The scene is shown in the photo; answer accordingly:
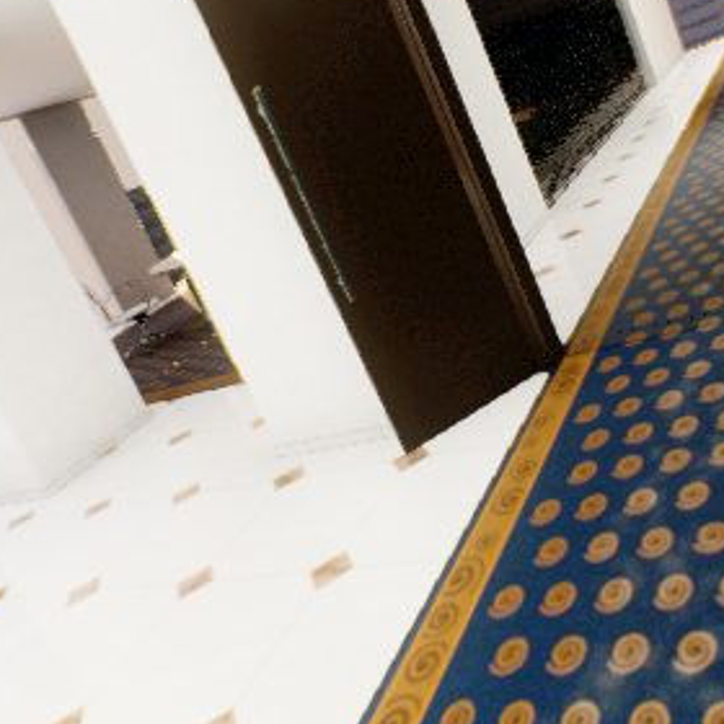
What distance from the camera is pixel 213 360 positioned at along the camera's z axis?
7.46 m

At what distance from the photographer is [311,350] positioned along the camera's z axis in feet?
14.0

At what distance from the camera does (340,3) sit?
351cm

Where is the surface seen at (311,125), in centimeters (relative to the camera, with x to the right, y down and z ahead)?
(-21, -105, 357)

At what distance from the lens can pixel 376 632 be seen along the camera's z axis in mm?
2903

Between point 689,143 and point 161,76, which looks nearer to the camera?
point 161,76

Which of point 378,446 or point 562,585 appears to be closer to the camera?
point 562,585

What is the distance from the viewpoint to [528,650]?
8.08ft

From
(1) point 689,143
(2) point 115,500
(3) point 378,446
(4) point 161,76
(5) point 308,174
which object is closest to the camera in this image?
(5) point 308,174

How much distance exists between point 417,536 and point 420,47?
2.12 meters

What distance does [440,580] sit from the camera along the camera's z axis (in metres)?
2.97

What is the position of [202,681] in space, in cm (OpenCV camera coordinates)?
(-52, 108, 313)

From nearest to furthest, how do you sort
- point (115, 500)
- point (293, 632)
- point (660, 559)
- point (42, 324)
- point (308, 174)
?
point (660, 559)
point (293, 632)
point (308, 174)
point (115, 500)
point (42, 324)

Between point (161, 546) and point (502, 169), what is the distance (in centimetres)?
379

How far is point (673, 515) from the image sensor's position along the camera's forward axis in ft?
8.75

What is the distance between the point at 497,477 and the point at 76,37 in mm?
2867

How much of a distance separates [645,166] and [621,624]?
5.73 meters

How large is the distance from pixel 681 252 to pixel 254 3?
2878 mm

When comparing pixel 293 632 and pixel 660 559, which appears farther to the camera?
pixel 293 632

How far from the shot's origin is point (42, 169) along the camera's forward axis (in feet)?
36.3

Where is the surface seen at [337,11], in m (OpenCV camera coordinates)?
(-0.10, -1.55, 3.52)

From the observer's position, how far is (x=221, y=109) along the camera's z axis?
12.5 ft

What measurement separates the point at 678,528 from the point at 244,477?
263 cm
